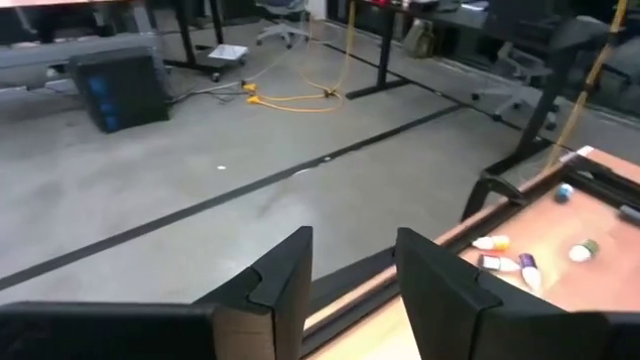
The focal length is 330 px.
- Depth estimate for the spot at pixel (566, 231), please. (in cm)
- About 48.7cm from the camera.
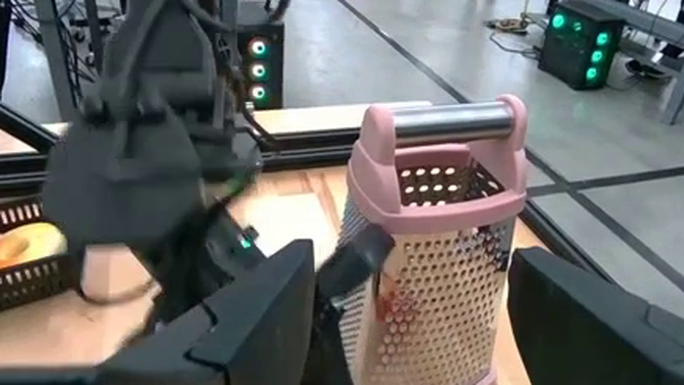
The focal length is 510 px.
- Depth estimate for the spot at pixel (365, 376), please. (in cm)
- About 38.3cm from the camera.
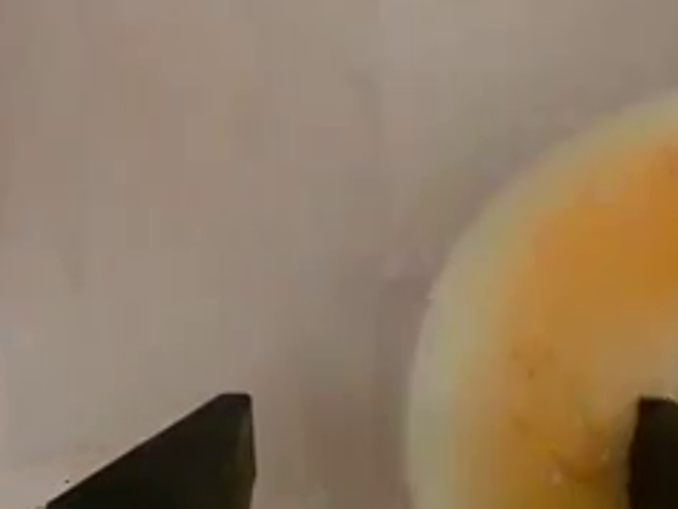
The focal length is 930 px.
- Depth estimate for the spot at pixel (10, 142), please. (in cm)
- About 14.9cm from the camera.
